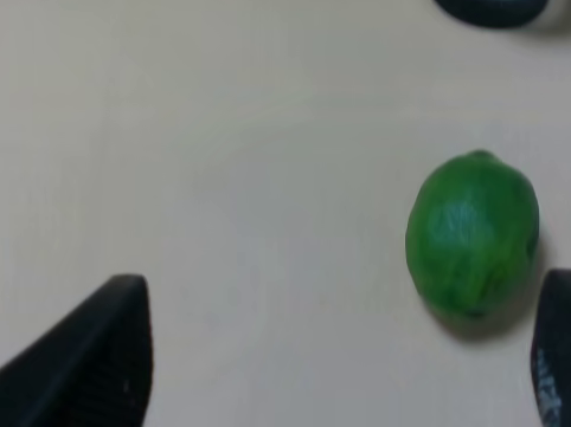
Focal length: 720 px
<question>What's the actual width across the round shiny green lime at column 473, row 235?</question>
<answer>0.059 m</answer>
